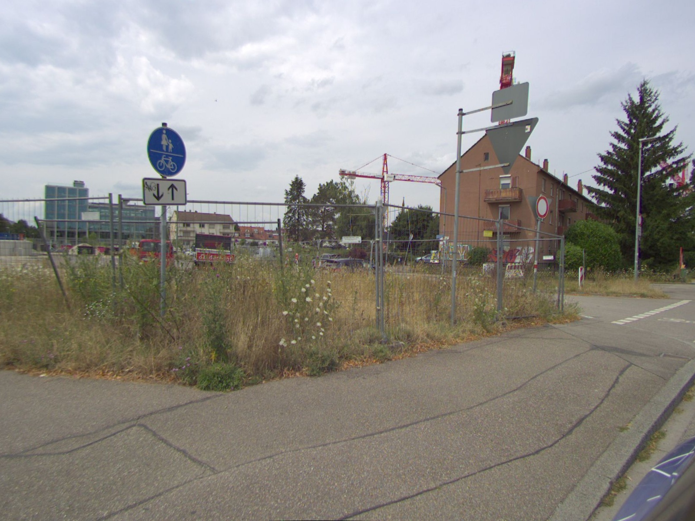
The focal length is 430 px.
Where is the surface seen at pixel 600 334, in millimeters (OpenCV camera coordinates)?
(4506, 1279, 8056)

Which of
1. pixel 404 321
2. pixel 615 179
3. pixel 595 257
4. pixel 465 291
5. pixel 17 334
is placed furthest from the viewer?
pixel 615 179

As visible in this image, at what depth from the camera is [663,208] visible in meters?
43.6

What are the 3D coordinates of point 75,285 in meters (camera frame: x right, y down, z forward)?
(-4.51, 0.40, 6.88)

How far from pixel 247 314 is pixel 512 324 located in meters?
5.32

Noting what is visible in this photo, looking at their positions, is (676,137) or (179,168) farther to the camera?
(676,137)

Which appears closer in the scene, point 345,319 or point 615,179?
point 345,319

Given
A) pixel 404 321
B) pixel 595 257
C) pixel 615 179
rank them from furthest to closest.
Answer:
pixel 615 179, pixel 595 257, pixel 404 321

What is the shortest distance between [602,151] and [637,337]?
45.2 metres

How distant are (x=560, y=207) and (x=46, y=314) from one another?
49.3 meters

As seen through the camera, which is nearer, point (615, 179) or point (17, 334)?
point (17, 334)

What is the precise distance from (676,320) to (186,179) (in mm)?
12453

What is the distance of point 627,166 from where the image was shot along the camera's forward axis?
144 feet

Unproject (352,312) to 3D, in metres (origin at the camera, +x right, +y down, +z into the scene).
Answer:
(0.06, 0.76, 6.57)

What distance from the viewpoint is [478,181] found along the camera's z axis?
43.5 m

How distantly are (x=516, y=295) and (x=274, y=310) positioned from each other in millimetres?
5465

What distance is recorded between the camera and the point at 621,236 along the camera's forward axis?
41733 mm

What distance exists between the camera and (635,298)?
18569 mm

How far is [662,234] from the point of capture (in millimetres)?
41743

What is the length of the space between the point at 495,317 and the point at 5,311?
7902 mm

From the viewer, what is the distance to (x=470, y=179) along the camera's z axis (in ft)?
145

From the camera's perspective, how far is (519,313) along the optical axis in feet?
28.9

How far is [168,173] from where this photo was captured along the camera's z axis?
17.8 feet
